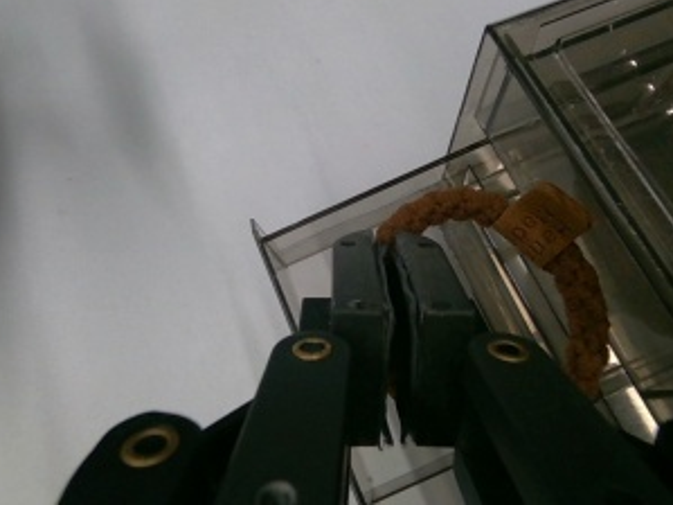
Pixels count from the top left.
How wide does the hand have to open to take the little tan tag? 0.012 meters
